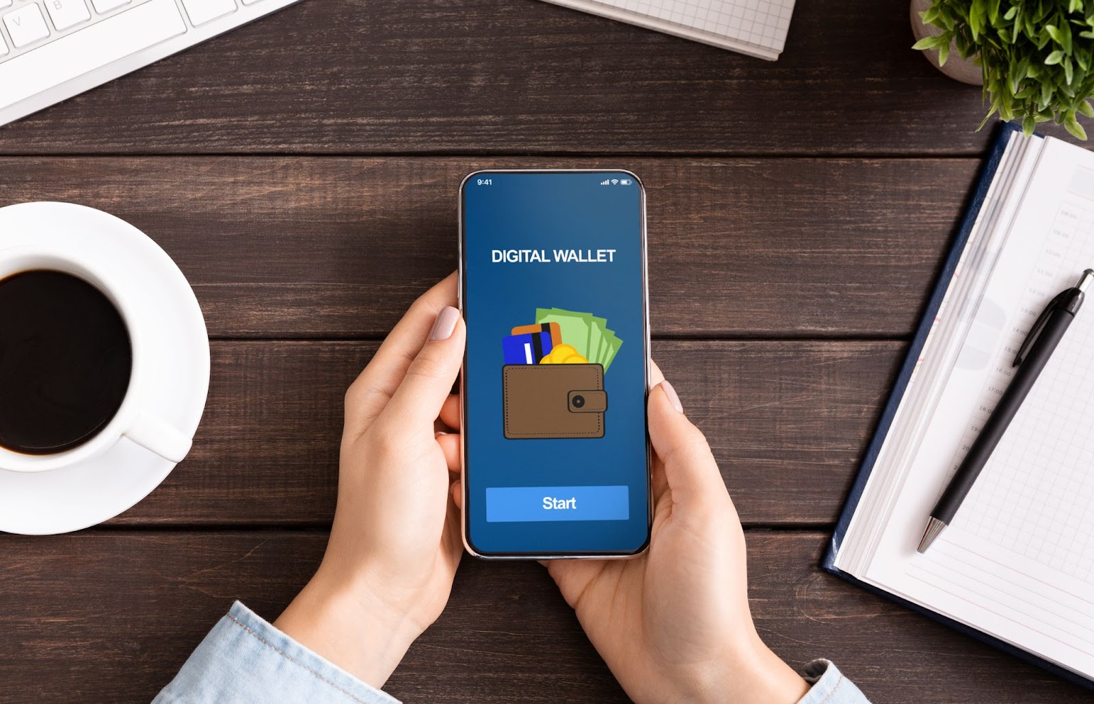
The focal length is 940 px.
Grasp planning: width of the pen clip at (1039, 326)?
Around 0.5 cm, I'd say.
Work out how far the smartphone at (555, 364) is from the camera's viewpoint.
Approximately 38.0 cm.
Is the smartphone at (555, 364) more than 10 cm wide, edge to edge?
no
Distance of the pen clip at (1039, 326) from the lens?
It's about 39.3 cm away.
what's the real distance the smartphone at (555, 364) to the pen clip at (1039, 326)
I'd say 20.5 cm.
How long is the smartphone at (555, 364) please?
Somewhere around 15.6 cm.
